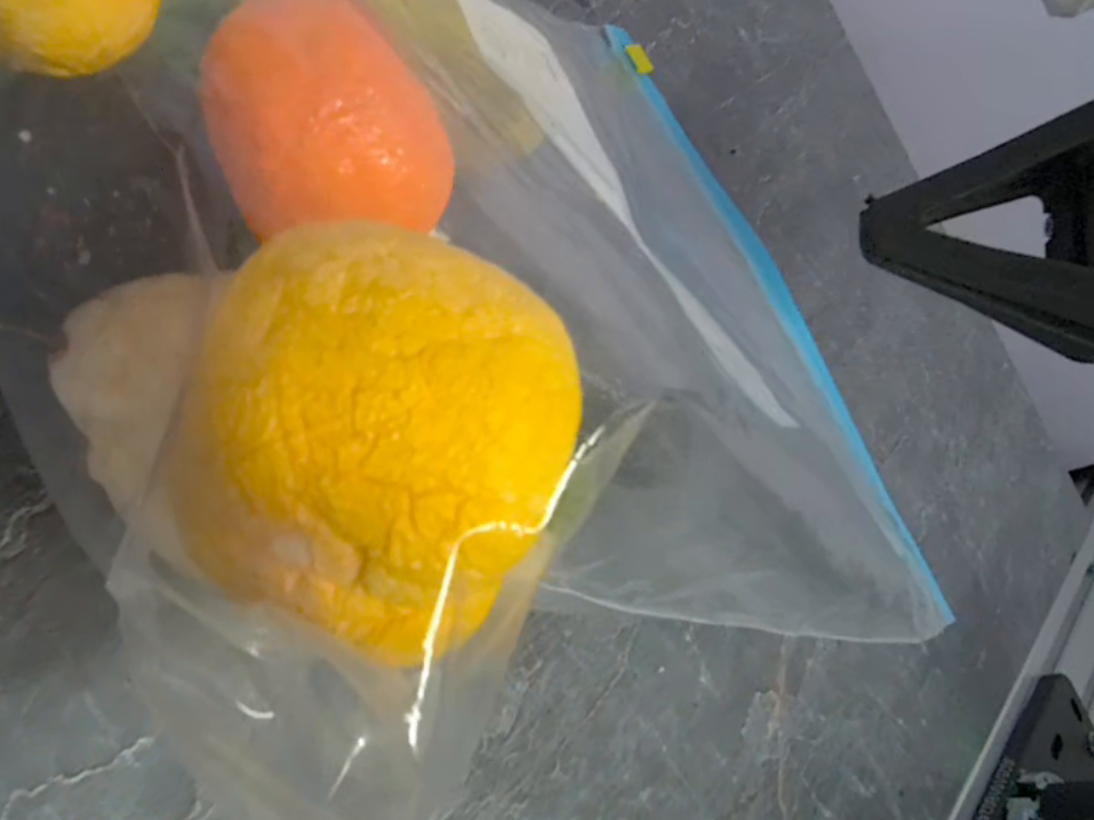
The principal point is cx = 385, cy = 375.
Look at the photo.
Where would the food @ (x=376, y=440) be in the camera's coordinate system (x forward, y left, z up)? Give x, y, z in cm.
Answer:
(13.0, 0.4, -0.9)
